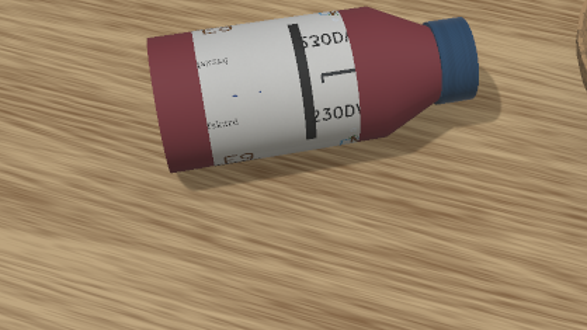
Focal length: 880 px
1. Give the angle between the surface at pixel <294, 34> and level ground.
2 deg
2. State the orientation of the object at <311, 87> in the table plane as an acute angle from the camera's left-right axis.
10 deg
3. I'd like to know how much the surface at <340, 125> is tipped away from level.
87 deg
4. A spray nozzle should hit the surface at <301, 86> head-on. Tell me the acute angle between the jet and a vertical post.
46 deg
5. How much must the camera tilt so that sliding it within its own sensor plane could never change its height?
39 deg
